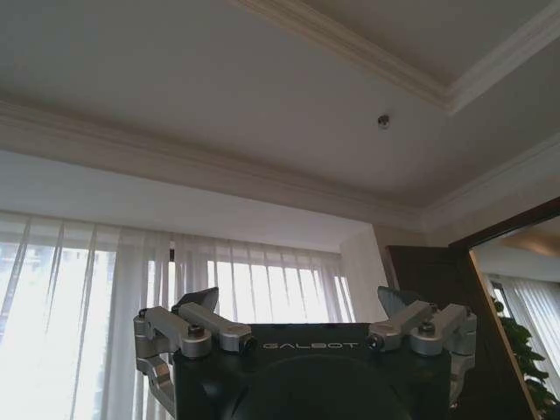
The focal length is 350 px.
Work out how far pixel (295, 149) is from the camera's viewpoint.
(A) 0.57 m
(B) 2.18 m
(C) 1.12 m
(D) 0.29 m
(B)
What distance separates pixel (97, 207) from the camera?
(A) 3.54 m
(B) 2.14 m
(C) 1.29 m
(B)
How far is pixel (65, 141) beyond pixel (92, 17) as seen from the camera?
(A) 0.18 m
(B) 0.40 m
(B)
Find the depth of pixel (288, 127).
(A) 1.98 m
(B) 3.68 m
(A)
